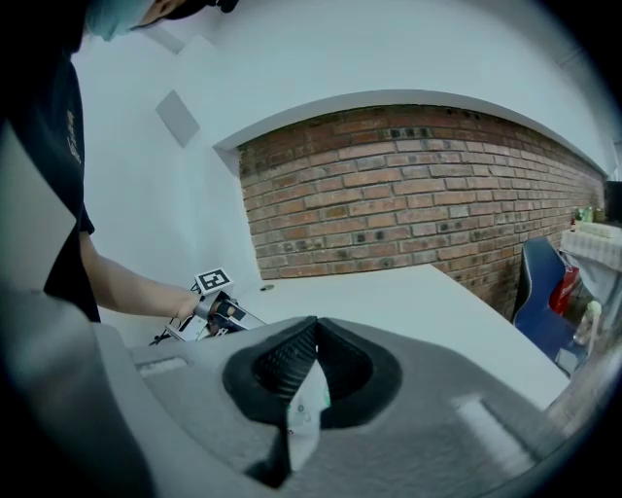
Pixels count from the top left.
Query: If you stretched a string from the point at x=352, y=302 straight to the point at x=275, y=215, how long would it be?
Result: About 19.2 inches.
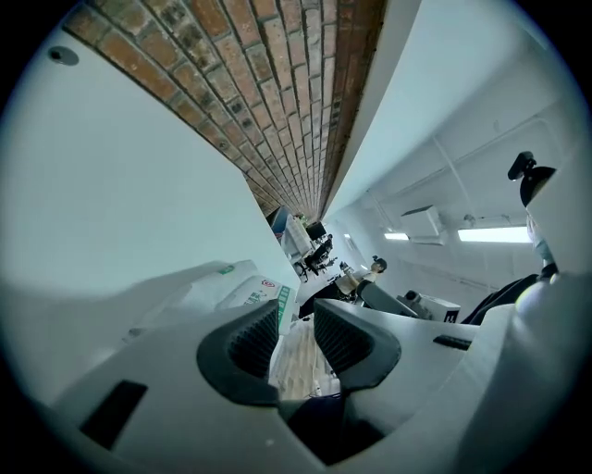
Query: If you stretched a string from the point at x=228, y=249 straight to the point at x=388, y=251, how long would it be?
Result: About 206.9 inches.
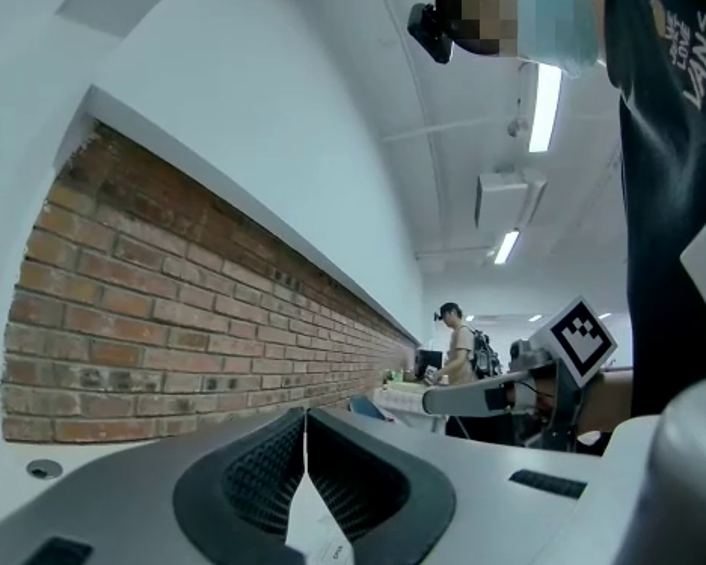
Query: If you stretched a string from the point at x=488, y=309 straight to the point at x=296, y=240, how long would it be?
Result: About 191.2 inches.
